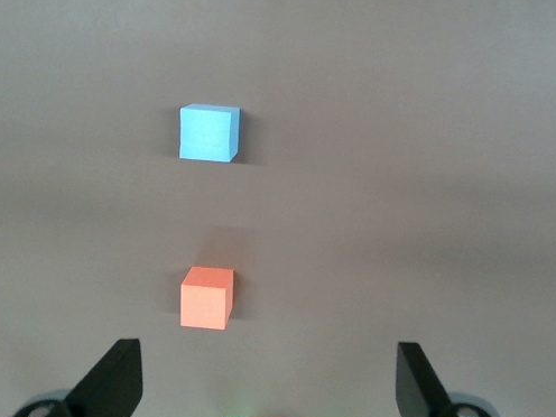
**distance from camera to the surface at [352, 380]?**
68.4 cm.

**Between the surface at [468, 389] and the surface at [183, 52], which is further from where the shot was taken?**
The surface at [468, 389].

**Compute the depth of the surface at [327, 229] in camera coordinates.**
60.8 cm.

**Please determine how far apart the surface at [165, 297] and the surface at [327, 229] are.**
26.4 cm.

